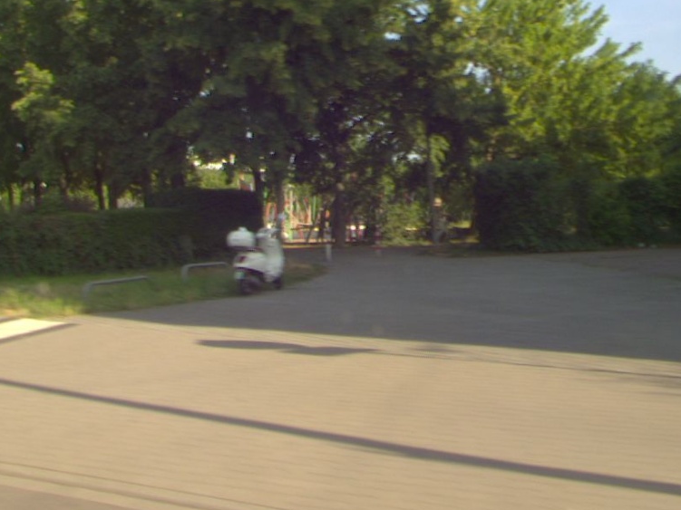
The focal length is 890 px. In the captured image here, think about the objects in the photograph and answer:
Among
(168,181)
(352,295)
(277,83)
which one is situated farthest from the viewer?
(168,181)

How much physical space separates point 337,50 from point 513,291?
9.28 m

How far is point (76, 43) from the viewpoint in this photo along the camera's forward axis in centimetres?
2436

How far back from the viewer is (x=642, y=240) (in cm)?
2604

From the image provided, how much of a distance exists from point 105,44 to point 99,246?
6255 mm

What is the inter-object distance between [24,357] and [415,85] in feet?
61.1

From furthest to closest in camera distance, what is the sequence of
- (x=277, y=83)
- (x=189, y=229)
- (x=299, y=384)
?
(x=189, y=229) → (x=277, y=83) → (x=299, y=384)

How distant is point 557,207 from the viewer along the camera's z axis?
25529 mm

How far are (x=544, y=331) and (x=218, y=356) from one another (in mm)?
3796

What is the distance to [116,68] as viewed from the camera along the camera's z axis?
25444 mm

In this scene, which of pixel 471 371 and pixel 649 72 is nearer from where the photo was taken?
pixel 471 371

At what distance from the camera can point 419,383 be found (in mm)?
7105

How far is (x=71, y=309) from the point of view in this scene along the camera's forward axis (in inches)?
481

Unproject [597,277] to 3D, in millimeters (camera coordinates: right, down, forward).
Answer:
(4844, 401, 16985)

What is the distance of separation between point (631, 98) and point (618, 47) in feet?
6.38

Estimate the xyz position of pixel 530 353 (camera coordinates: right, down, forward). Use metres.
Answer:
(1.75, 0.88, 8.33)

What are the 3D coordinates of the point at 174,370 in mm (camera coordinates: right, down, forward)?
(-1500, 994, 8001)

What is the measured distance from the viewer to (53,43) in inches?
1101

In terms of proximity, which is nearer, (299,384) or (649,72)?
(299,384)

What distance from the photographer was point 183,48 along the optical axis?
67.6 feet

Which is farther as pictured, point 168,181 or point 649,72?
point 649,72

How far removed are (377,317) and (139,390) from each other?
512cm

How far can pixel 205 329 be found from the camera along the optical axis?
1031cm
